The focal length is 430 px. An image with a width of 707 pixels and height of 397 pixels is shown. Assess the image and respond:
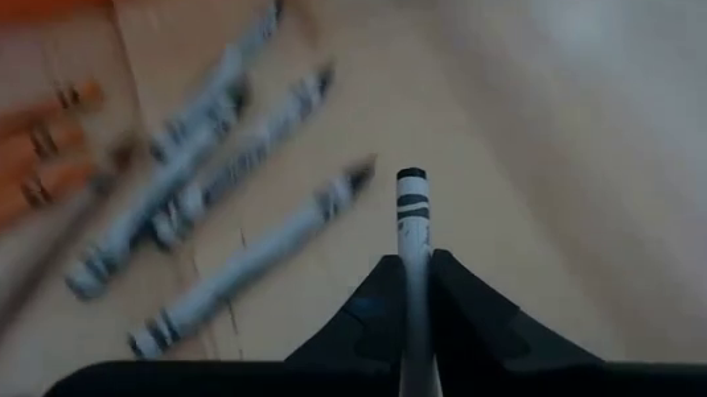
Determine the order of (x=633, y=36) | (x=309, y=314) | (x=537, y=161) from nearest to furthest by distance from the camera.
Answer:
(x=309, y=314) < (x=537, y=161) < (x=633, y=36)

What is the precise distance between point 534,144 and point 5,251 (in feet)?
0.598

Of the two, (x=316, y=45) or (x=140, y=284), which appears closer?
(x=140, y=284)

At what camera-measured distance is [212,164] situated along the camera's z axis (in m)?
0.154

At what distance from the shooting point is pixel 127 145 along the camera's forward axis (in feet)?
0.518

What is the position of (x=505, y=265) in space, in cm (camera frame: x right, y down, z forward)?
(4.8, 2.1, 13.3)

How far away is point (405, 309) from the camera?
90 mm

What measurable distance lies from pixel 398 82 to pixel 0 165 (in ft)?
0.474

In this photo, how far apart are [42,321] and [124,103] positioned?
0.083 metres

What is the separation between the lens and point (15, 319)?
131 mm

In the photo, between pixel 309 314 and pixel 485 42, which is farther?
pixel 485 42

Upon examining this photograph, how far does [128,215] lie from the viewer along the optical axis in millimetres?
145

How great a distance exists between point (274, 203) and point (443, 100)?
0.075 metres

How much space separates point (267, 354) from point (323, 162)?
6.6cm

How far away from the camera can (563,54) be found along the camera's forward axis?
0.172 metres

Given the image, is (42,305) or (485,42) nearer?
(42,305)

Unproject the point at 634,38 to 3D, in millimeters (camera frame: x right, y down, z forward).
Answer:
(120, -68, 175)

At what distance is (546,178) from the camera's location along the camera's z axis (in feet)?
0.480

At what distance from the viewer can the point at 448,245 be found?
13.6cm

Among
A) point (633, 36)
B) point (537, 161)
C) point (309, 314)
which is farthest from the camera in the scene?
point (633, 36)

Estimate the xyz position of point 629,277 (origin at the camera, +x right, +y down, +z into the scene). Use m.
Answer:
(0.086, 0.025, 0.129)

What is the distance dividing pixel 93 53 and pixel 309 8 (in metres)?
0.092

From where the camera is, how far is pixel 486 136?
15.5cm
